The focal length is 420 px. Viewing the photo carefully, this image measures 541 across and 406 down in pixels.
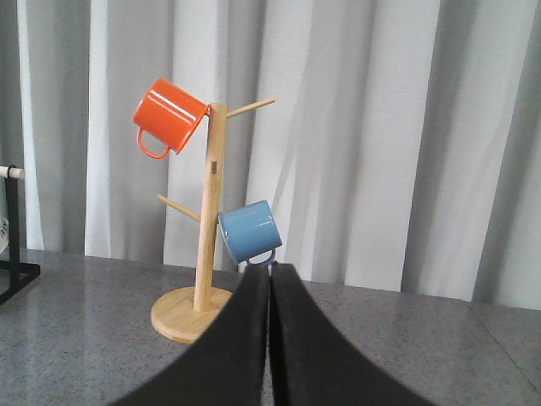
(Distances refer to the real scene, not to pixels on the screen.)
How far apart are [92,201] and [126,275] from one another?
0.138 metres

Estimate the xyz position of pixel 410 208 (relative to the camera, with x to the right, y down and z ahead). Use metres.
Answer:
(0.224, 0.009, 0.678)

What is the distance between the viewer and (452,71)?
638mm

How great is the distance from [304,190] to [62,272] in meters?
0.402

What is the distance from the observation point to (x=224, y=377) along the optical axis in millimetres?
64

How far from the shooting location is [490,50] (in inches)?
23.97

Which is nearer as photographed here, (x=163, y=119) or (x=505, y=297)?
(x=163, y=119)

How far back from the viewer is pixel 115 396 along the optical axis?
1.423ft

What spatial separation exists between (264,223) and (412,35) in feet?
1.143

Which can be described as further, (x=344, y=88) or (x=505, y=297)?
(x=505, y=297)

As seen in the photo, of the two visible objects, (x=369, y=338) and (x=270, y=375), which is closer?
(x=270, y=375)

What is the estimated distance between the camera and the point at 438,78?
2.120 feet

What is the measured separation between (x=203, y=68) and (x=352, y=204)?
32.0 centimetres

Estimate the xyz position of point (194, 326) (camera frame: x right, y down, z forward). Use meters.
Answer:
(-0.097, 0.158, 0.546)

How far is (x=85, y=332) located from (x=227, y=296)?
19.3 cm

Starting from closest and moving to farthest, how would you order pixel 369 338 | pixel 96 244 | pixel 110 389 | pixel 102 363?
pixel 110 389
pixel 102 363
pixel 369 338
pixel 96 244

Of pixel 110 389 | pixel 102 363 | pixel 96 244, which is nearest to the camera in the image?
pixel 110 389

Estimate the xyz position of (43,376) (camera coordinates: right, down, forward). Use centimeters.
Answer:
(-23.7, 18.1, 44.7)

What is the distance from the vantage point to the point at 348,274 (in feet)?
2.391

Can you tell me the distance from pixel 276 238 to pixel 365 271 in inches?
9.74

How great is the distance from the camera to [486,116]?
24.90 inches

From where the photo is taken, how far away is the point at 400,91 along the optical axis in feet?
2.071

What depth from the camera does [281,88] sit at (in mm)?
635
